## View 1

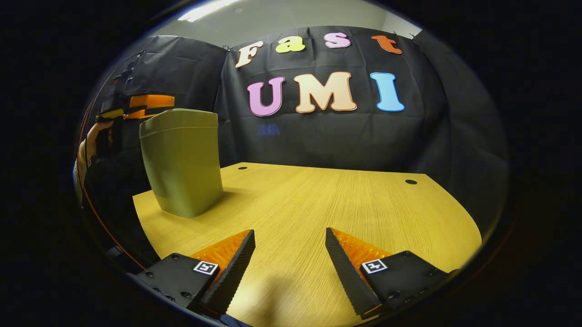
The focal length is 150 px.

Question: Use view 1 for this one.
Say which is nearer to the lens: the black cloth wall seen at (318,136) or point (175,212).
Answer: point (175,212)

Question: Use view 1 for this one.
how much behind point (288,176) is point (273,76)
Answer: about 6.2 in

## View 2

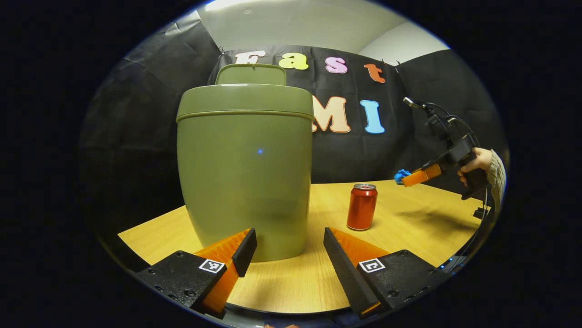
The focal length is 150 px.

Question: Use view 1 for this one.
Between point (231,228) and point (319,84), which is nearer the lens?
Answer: point (231,228)

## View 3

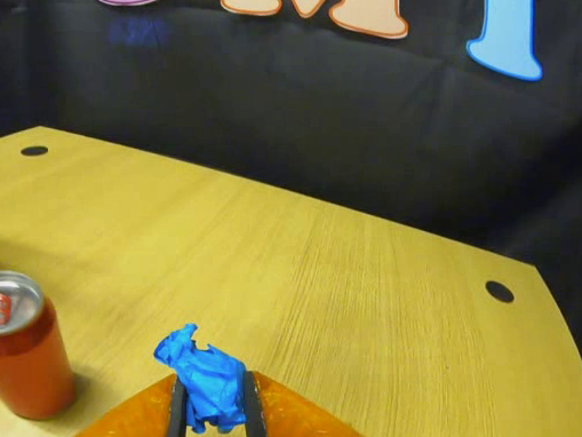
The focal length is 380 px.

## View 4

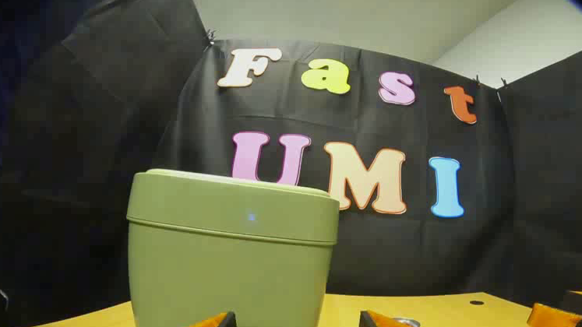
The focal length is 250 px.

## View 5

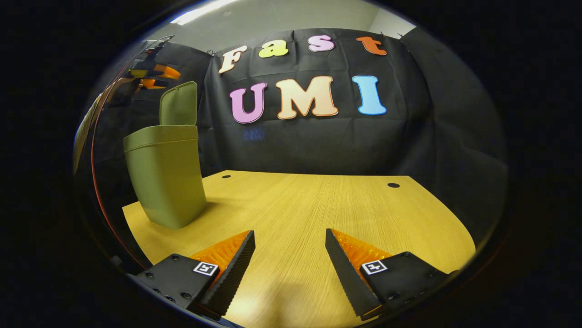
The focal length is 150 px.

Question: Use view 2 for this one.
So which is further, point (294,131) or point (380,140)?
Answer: point (380,140)

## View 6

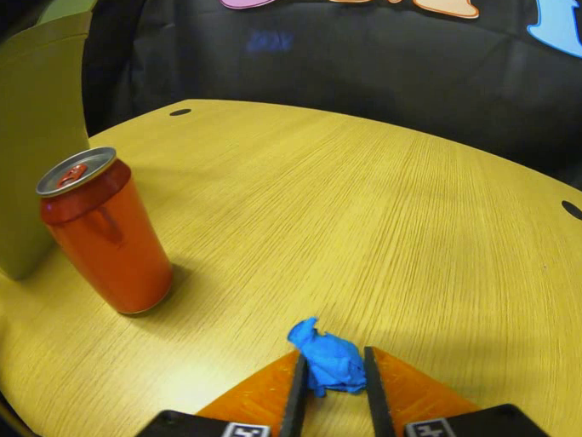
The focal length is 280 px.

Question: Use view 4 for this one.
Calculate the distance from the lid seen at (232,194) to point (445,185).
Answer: about 36.9 in

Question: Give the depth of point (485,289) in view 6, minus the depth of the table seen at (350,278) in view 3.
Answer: -10.5 in

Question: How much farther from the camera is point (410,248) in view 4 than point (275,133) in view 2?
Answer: 23.9 in

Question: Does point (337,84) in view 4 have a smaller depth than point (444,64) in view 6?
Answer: no

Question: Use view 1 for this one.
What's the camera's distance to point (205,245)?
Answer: about 8.9 in

